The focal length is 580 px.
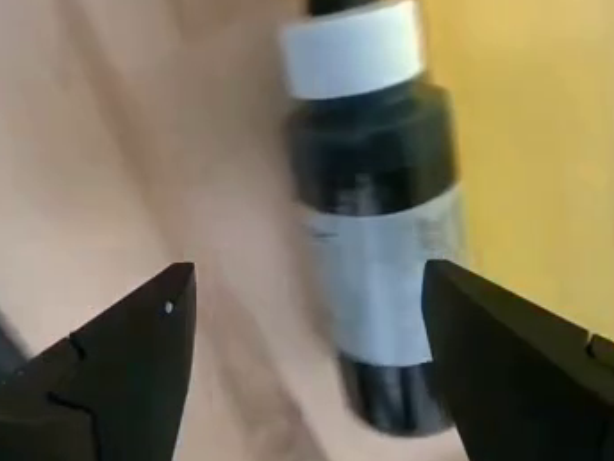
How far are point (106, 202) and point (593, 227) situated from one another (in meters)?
0.136

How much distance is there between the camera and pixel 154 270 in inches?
5.85

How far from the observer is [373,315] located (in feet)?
0.424

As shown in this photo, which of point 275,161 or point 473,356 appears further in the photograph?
point 275,161

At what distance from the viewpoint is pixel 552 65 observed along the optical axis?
0.502 ft

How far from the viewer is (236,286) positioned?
6.13 inches

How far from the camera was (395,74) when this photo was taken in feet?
0.370

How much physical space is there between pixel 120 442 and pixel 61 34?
0.093m

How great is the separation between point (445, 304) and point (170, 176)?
7.5cm

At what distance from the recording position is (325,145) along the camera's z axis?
116 mm

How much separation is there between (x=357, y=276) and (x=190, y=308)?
0.040m

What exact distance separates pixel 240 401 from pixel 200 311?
1.24 inches

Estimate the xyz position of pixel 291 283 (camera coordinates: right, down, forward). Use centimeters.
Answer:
(-0.4, 1.4, 15.9)

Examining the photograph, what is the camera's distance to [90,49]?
125mm

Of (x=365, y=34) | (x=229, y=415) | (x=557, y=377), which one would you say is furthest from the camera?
(x=229, y=415)

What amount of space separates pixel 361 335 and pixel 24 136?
8.9cm

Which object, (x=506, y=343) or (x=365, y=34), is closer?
(x=506, y=343)

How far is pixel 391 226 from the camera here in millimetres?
120

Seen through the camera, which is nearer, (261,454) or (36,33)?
(36,33)

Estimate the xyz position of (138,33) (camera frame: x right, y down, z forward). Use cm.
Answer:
(-3.8, -4.5, 12.6)

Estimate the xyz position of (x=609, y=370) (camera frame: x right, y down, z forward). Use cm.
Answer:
(3.4, 1.6, 6.8)

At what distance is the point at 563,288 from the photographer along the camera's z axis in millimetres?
178

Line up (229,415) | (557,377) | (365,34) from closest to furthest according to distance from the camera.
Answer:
(557,377) < (365,34) < (229,415)
